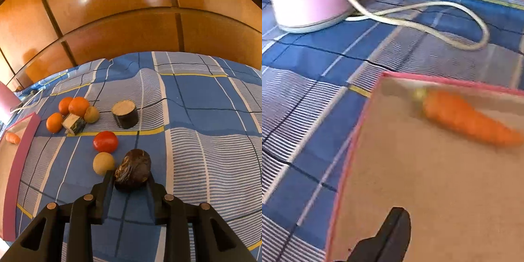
So how far is the carrot at column 470, row 118 from point column 327, row 134? Measure in centimeters. Leave out the unit.
13.7
Compute the depth of the carrot at column 470, row 118 in camera coordinates. Measure in centimeters. Leave out the unit.
25.5
From the camera, how far is point column 313, row 114? Measure in centimeters. Leave out the unit.
29.2
Which has more distance from the camera: point column 313, row 69 or point column 474, row 8?
point column 474, row 8
